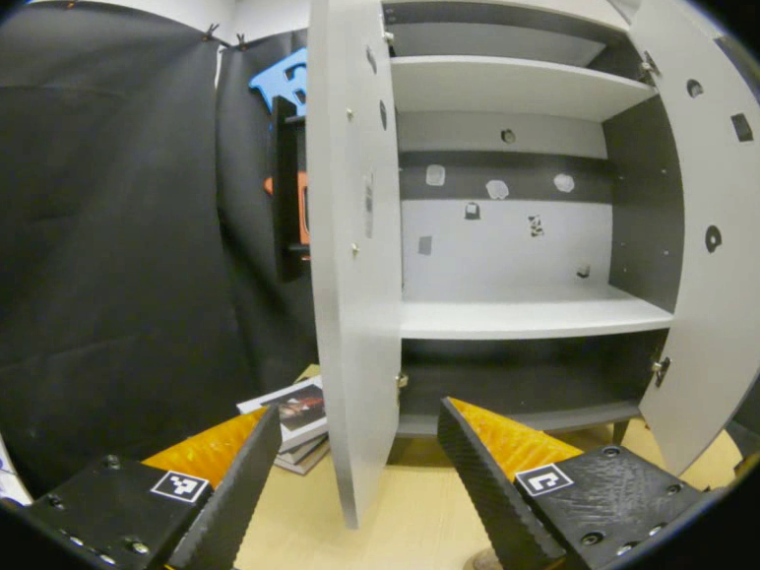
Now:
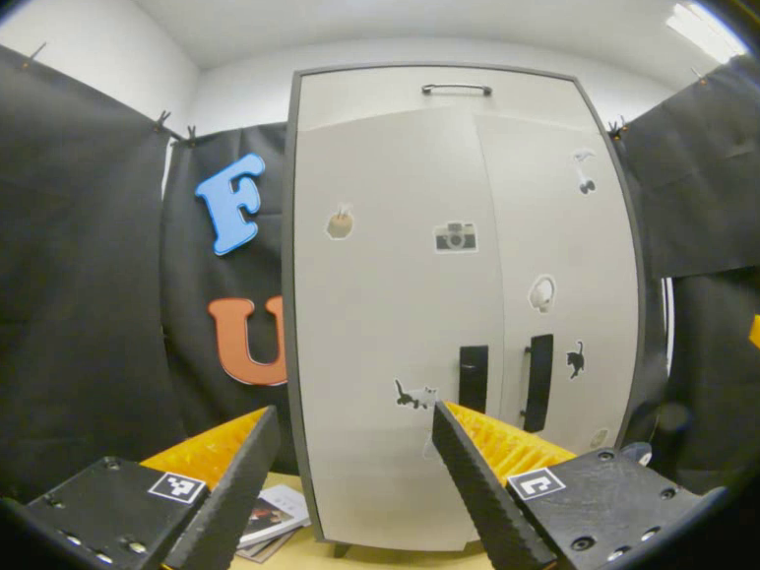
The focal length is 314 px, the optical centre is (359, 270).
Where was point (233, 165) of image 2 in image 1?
[286, 59]
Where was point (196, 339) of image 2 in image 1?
[251, 217]
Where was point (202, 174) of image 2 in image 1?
[254, 70]
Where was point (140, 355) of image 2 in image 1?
[193, 239]
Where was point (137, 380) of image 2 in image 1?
[188, 264]
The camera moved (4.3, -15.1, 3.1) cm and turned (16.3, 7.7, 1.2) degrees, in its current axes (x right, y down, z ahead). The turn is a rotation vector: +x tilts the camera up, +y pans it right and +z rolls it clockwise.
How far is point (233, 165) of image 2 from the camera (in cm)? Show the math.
In image 1: (286, 59)
Lens distortion: too large to triangulate
Depth by eye ≈ 101.2 cm
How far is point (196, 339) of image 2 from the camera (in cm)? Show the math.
In image 1: (251, 217)
Lens distortion: too large to triangulate
Depth by eye ≈ 92.6 cm
